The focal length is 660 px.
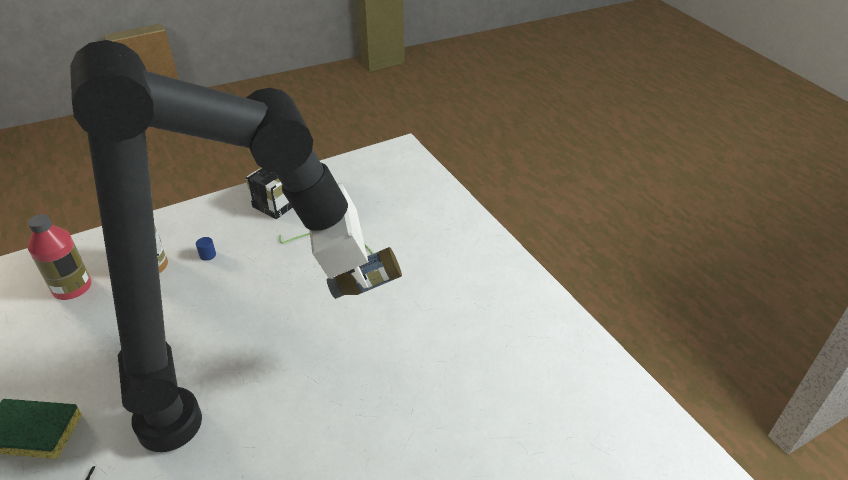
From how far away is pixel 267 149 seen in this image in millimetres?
701

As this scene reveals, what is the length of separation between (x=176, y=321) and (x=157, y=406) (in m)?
0.251

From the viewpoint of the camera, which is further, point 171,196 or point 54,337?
point 171,196

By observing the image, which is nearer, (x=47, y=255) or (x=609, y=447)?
(x=609, y=447)

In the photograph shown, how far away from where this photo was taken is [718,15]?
12.601 ft

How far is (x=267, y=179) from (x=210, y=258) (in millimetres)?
179

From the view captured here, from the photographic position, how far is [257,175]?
1.247 m

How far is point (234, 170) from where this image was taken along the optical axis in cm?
284.5

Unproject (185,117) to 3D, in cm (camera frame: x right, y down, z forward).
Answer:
(-23.0, -11.8, 63.9)

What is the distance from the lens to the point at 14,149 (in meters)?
2.967

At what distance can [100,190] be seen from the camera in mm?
655

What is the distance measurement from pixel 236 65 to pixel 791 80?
285.5cm

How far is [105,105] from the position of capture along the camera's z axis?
1.914ft

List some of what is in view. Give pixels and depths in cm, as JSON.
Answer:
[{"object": "cylinder", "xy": [205, 248], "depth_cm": 116.1}]

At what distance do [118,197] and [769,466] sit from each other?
182.0 centimetres

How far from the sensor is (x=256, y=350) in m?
1.028

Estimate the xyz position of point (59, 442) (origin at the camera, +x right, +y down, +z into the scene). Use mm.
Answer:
(-489, 271, 890)

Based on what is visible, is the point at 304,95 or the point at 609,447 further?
the point at 304,95
